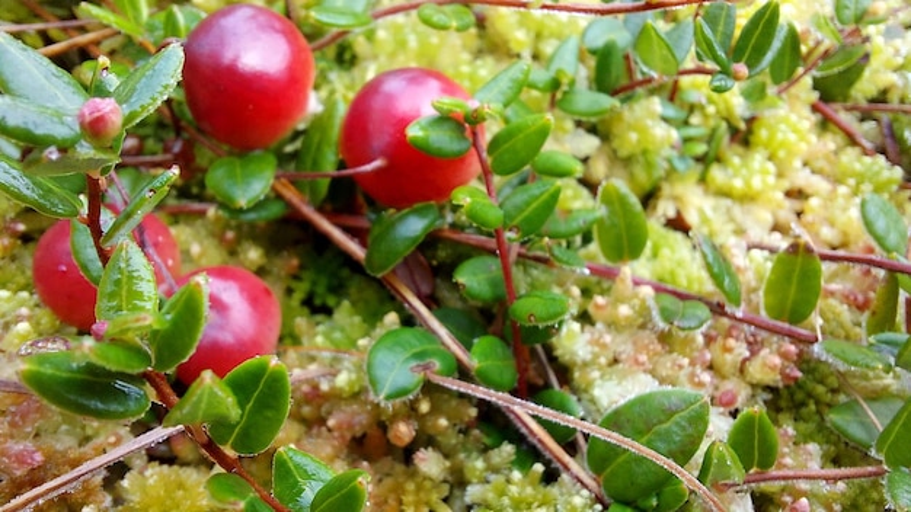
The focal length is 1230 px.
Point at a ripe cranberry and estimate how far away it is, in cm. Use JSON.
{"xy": [72, 280], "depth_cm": 10.6}
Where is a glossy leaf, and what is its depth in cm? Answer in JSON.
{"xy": [85, 386], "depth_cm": 8.3}
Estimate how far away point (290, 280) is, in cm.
12.4
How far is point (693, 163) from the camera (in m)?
0.134
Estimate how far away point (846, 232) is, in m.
0.129
